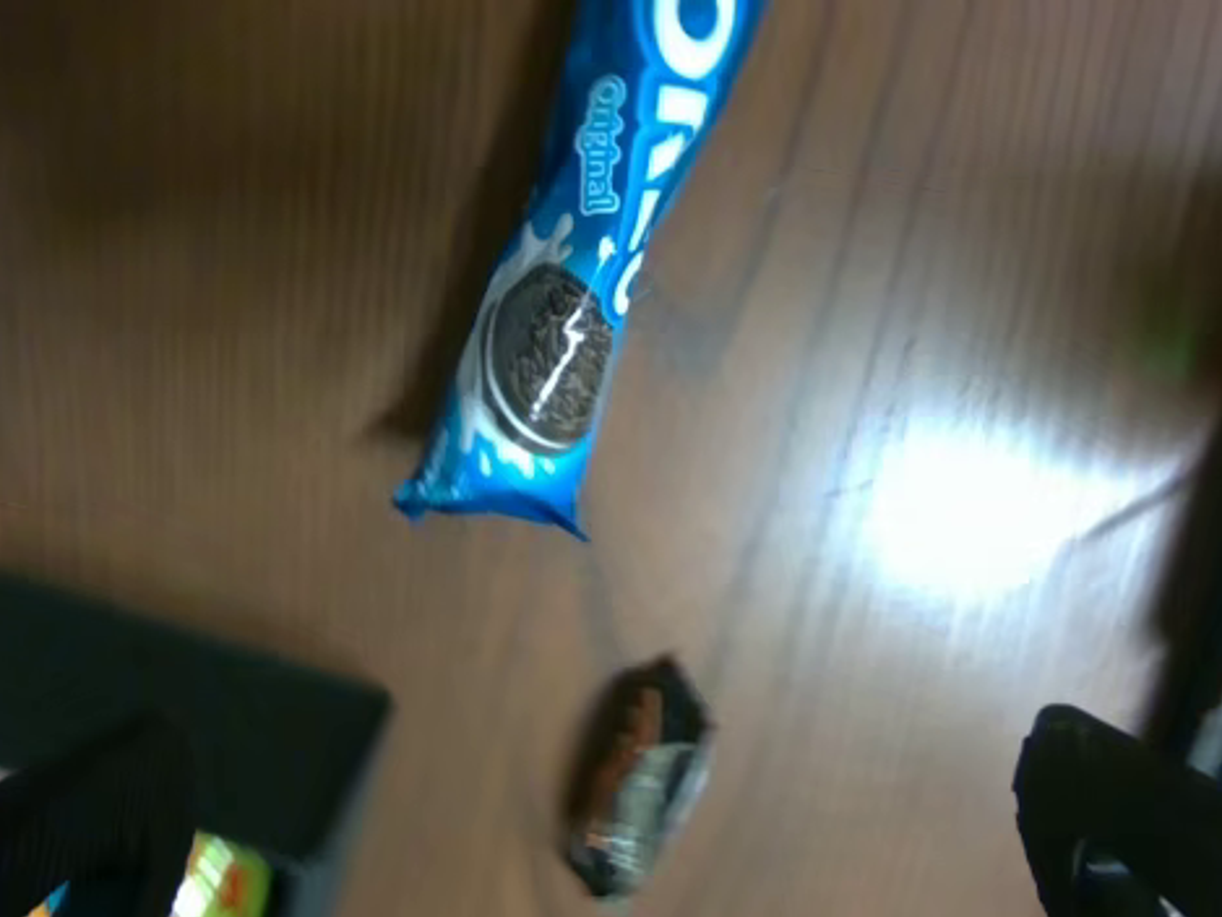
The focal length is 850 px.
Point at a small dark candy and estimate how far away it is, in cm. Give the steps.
Pixel: (639, 782)
Opposite edges: (588, 887), (682, 675)
Span in the image = sqrt((682 - 588)**2 + (887 - 675)**2) = 232 px
Real span ~ 7.7 cm
Depth = focal length * real span / span in the image = 850 * 7.7 / 232 = 28.2 cm
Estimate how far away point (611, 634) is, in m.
0.277
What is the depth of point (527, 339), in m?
0.209
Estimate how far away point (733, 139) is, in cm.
23.7
